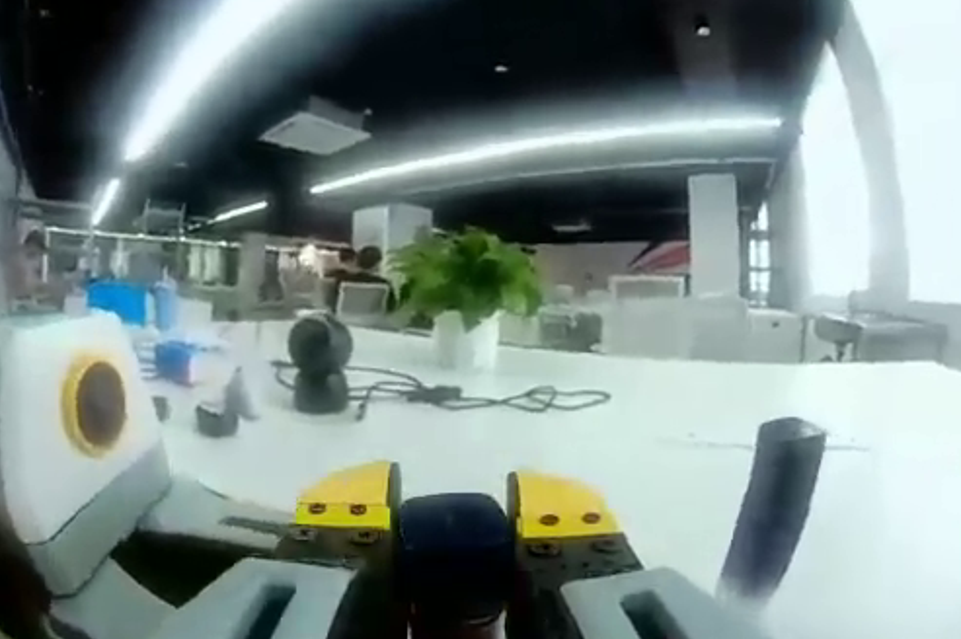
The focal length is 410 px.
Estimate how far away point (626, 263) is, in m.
4.823
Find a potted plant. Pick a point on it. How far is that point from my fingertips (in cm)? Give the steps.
Where the fingertips would meet: at (506, 439), depth ~ 12.8 cm
Potted plant: at (466, 277), depth ~ 85.8 cm
Forward = object depth - fingertip depth = 85.8 - 12.8 = 73.0 cm
Right of the fingertips ~ -2.2 cm
Down from the fingertips ~ -4.2 cm
Total distance = sqrt(forward**2 + right**2 + down**2) = sqrt(73.0**2 + (-2.2)**2 + (-4.2)**2) = 73.2 cm
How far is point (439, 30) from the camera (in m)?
2.433
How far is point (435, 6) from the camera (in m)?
2.199
